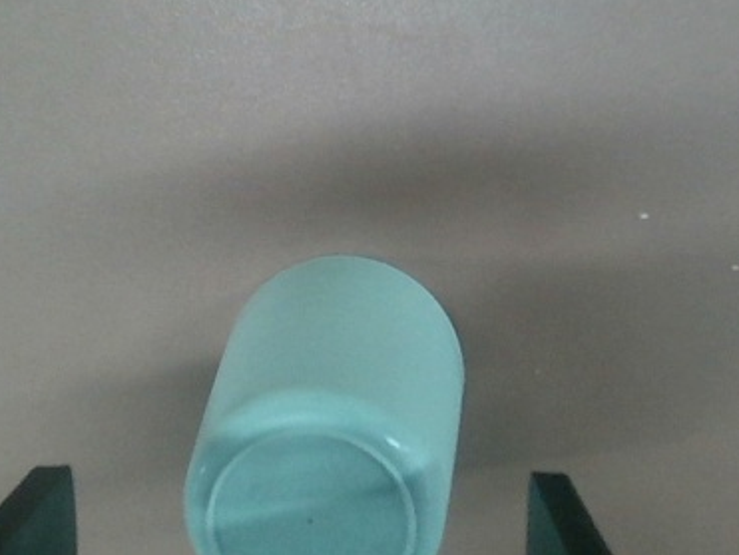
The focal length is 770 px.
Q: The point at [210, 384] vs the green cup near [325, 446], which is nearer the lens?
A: The green cup near [325, 446]
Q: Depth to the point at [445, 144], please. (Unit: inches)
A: Roughly 8.9 in
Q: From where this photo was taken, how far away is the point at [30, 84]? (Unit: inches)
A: Roughly 8.9 in
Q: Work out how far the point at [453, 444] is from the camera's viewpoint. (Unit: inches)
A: Roughly 7.6 in
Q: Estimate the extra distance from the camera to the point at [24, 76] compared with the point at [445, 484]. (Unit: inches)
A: Roughly 2.1 in
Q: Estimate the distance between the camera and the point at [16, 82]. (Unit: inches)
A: Roughly 8.9 in
